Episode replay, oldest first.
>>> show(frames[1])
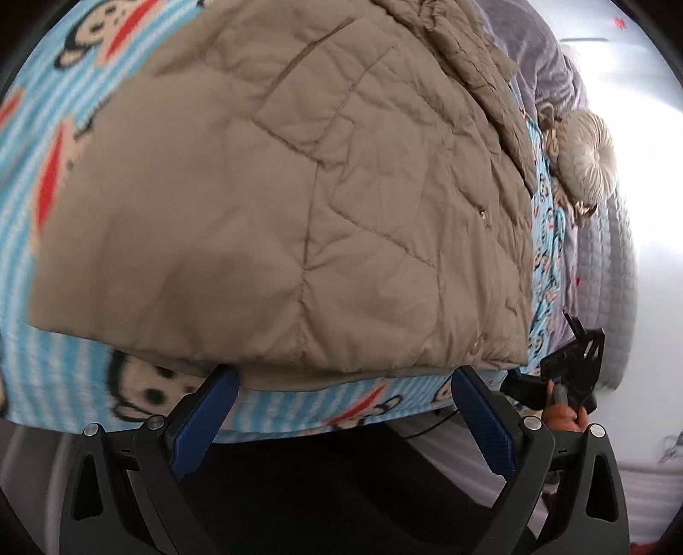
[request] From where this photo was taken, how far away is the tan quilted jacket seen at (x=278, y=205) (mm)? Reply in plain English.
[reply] It's roughly 101 millimeters from the lens.
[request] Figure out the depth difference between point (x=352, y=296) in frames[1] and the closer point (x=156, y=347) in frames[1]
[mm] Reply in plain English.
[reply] By about 49 millimeters.
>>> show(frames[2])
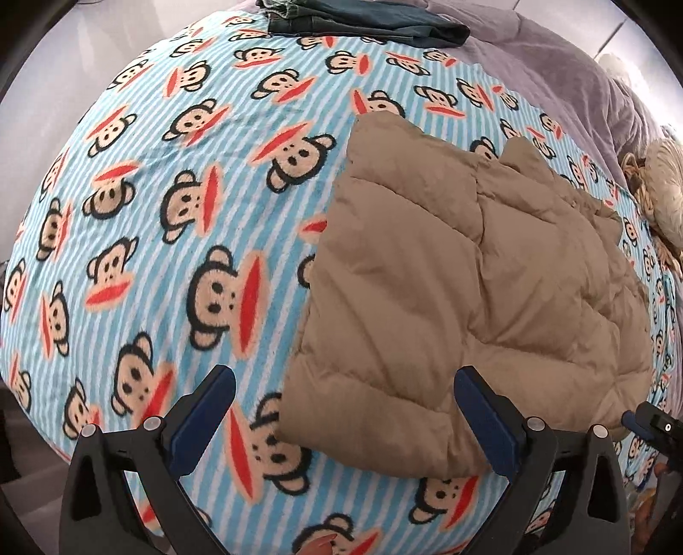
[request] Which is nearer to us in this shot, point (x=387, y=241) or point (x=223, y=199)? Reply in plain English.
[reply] It's point (x=387, y=241).
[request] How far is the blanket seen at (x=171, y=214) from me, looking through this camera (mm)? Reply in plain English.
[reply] Approximately 202 millimeters.
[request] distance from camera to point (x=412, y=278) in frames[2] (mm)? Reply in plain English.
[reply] I'd say 143 millimeters.
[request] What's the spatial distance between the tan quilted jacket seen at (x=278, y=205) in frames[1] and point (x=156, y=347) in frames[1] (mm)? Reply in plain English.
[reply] It's about 72 millimeters.
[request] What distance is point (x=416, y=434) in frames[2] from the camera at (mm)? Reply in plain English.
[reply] The depth is 129 millimeters.
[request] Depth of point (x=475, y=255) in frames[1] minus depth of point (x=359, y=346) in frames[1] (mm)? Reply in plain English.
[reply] By about 74 millimeters.
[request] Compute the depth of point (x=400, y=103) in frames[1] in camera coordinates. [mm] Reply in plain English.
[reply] The depth is 143 millimeters.
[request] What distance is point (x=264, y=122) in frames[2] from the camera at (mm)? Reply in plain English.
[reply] Around 233 millimeters.
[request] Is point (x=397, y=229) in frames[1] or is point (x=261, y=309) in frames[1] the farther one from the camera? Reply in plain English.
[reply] Point (x=397, y=229) in frames[1] sits farther back.
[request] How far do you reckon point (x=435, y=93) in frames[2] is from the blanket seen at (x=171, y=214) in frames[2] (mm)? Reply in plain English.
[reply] roughly 377 millimeters
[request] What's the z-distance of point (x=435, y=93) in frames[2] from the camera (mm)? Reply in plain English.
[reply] Maybe 287 millimeters.
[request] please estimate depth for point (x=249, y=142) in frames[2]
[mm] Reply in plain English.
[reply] It's 226 millimeters away.
